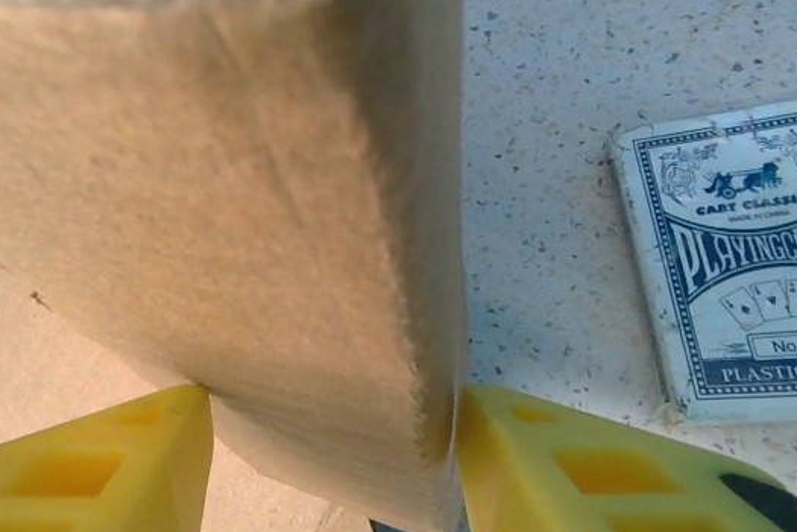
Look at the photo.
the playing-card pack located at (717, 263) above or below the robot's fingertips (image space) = above
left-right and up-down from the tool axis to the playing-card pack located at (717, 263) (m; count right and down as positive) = [0.111, 0.021]
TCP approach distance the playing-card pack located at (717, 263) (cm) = 7.5
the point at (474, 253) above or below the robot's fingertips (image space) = above
